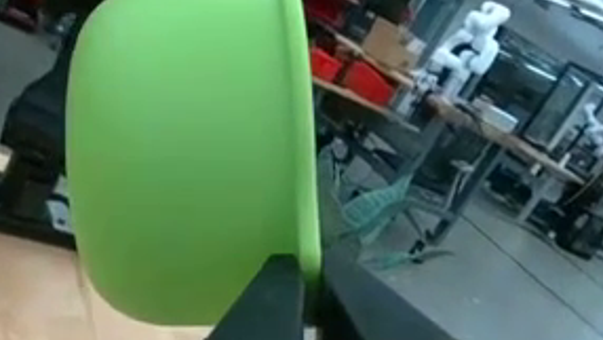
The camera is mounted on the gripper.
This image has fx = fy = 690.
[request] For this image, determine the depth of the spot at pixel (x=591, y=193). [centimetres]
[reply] 591.6
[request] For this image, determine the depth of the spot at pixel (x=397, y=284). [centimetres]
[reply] 374.2
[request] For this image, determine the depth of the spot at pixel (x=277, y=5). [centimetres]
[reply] 11.5
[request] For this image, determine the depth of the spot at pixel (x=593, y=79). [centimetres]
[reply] 577.1
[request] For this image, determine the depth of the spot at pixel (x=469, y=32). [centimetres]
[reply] 381.2
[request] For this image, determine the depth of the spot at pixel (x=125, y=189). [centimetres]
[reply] 11.0
